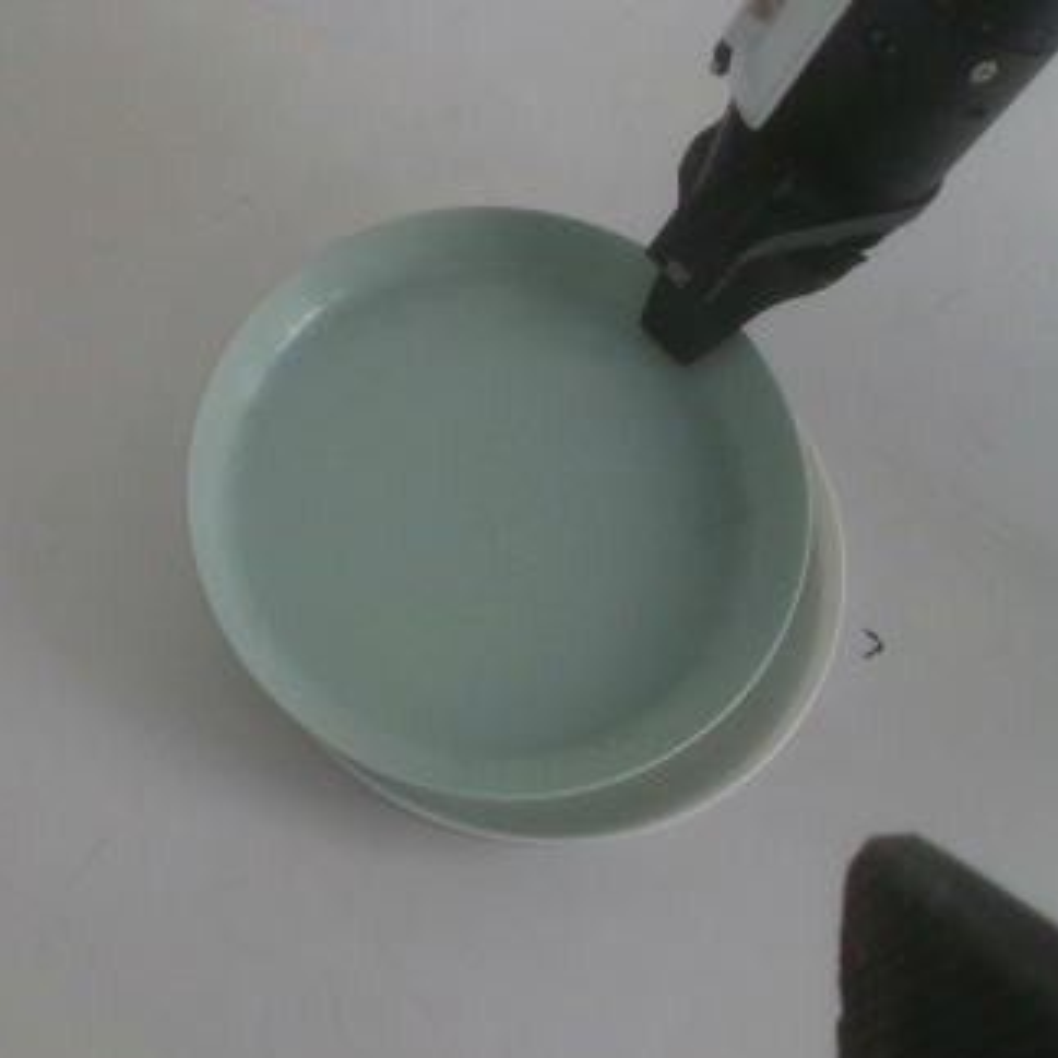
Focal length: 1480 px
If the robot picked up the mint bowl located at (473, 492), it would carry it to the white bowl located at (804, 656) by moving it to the right in the frame.
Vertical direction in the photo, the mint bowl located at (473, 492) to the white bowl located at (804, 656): down.
